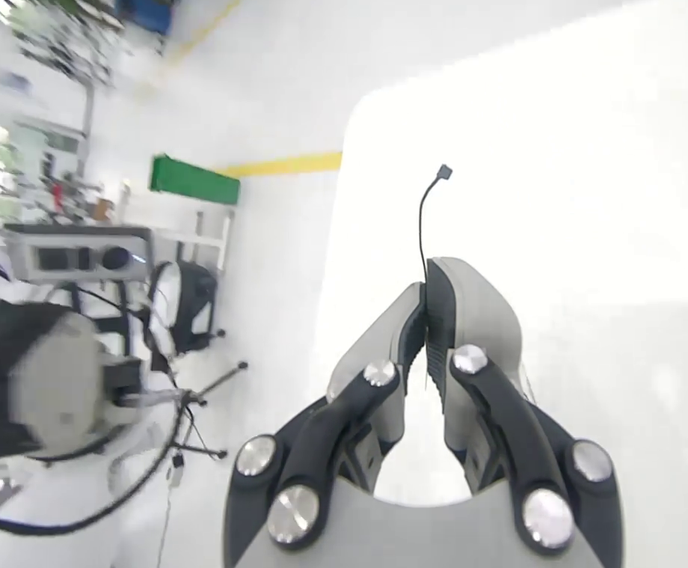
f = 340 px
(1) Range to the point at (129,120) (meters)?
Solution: 5.236 m
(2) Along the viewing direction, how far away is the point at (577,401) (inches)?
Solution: 8.2 in
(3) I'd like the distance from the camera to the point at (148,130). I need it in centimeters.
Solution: 464.3 cm
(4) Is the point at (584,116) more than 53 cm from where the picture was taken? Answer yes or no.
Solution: no
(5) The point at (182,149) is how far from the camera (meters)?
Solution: 3.750 m
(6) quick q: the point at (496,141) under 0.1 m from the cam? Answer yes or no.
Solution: no
